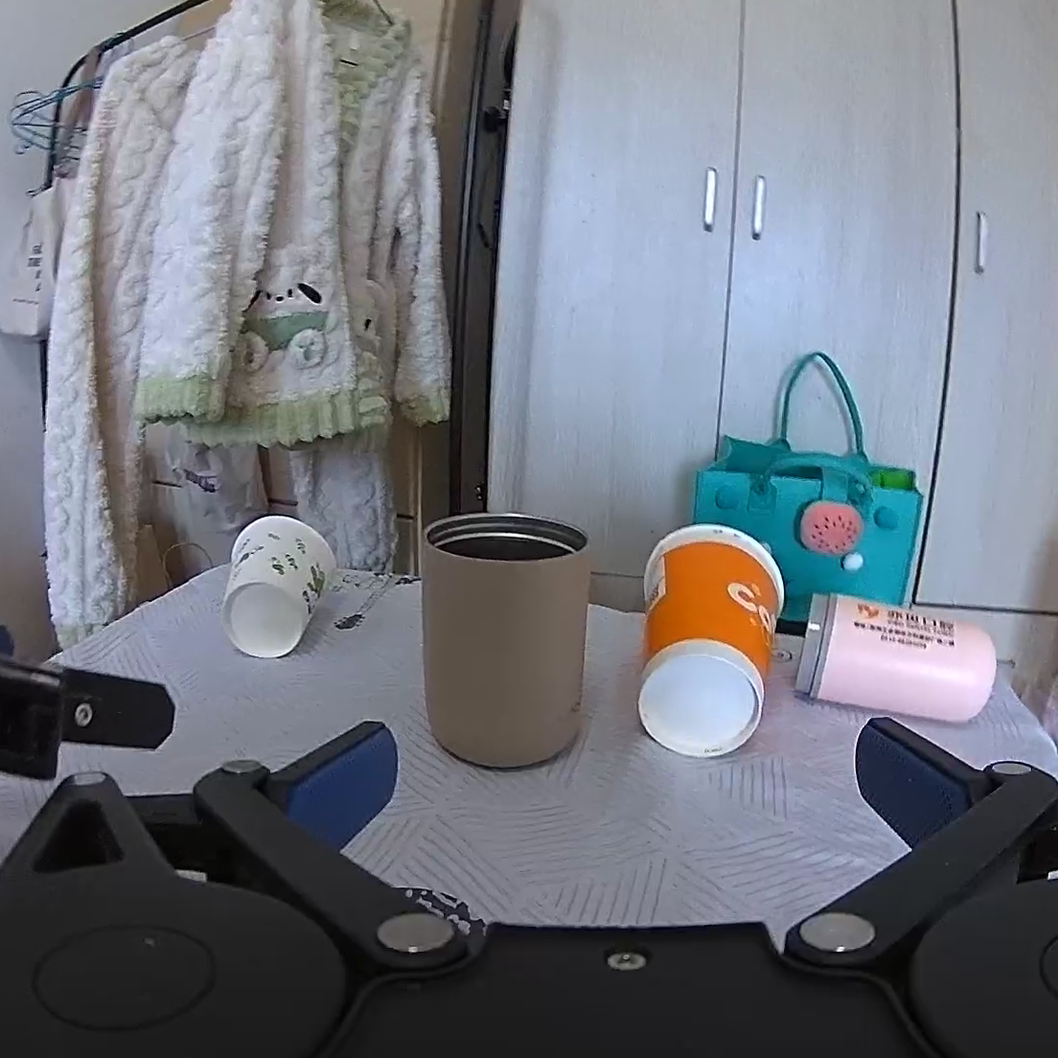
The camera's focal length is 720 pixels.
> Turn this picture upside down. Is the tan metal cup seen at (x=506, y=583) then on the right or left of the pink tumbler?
right
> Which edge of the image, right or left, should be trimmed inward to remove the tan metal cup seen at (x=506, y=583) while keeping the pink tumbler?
left
